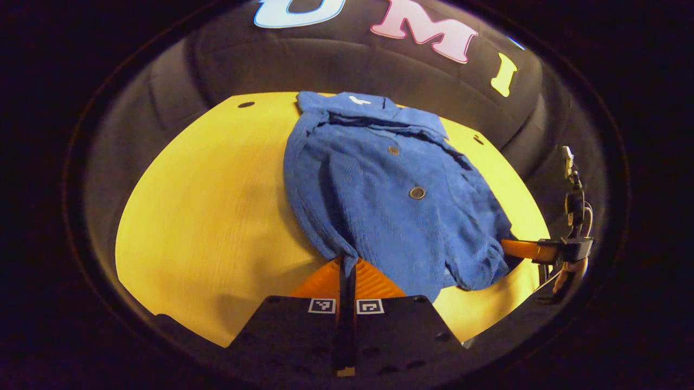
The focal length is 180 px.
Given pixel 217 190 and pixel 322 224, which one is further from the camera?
pixel 217 190

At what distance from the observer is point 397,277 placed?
0.468ft

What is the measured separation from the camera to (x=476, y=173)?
29.3cm

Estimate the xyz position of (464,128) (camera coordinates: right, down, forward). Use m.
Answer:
(0.525, -0.356, 0.574)

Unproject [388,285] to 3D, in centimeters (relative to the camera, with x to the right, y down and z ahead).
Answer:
(2.7, 6.3, 9.7)

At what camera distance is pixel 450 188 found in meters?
0.260

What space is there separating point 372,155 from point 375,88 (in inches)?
17.29

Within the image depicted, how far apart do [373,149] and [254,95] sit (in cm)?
54.5

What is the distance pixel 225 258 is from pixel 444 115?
0.827 metres

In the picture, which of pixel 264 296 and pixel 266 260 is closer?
pixel 264 296

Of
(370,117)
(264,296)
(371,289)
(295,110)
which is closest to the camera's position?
(371,289)

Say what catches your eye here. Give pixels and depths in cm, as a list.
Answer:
- yellow wooden table [217, 206]: 17.9 cm
- blue corduroy button-up garment [379, 184]: 22.0 cm

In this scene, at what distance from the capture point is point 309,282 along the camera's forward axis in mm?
101

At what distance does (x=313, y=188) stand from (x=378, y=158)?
0.111 meters

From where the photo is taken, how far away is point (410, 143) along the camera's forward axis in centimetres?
33.1

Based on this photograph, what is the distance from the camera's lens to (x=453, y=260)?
0.550ft

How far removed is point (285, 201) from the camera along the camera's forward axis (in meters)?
0.200

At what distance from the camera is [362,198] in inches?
7.84
